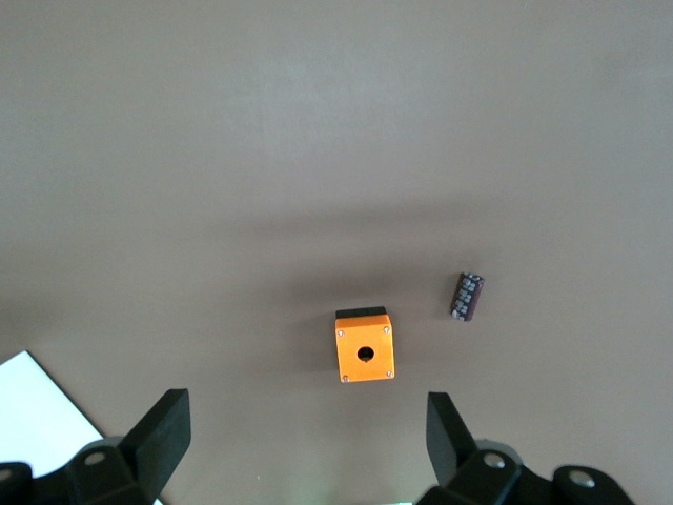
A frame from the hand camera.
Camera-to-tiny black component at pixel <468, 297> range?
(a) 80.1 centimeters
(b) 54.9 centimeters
b
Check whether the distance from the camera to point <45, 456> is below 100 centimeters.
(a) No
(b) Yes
b
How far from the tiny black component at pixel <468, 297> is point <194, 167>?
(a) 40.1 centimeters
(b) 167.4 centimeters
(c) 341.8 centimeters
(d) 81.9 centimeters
a
